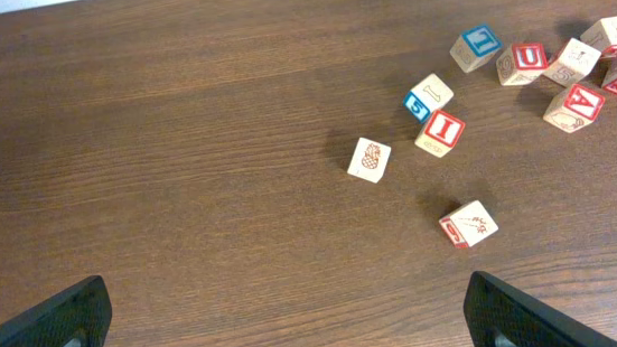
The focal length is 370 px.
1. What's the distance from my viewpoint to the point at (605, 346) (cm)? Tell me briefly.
The depth of the point at (605, 346) is 6.5cm.
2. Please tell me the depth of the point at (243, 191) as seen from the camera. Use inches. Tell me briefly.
The point at (243, 191) has a depth from the camera of 14.2in.
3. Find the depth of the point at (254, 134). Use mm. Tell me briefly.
The depth of the point at (254, 134) is 376mm.
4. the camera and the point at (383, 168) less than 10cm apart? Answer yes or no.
No.
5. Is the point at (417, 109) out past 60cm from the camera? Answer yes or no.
No.
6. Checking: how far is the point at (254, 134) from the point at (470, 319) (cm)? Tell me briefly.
The distance separating the point at (254, 134) and the point at (470, 319) is roughly 30.7cm.
